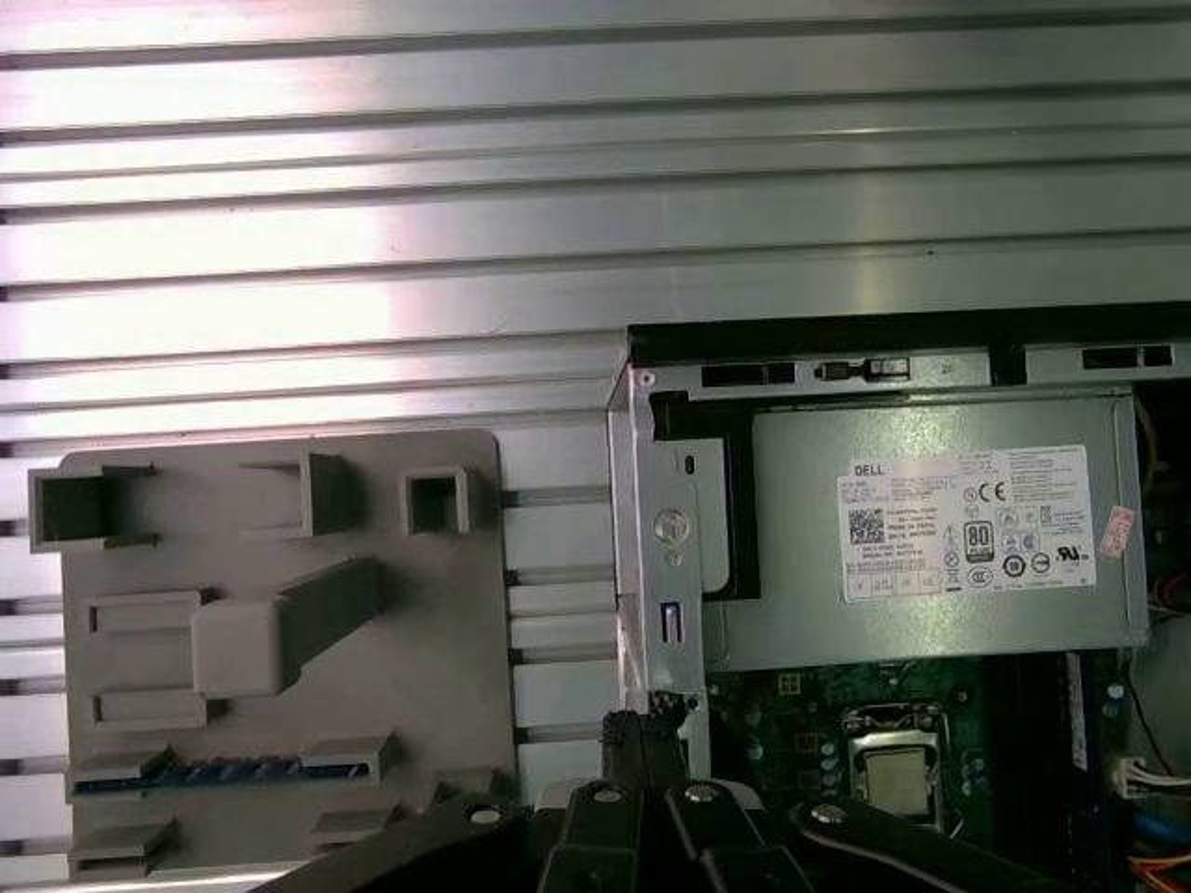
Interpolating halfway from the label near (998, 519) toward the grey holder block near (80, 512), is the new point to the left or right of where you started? left
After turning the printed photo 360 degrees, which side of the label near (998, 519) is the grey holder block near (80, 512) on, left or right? left
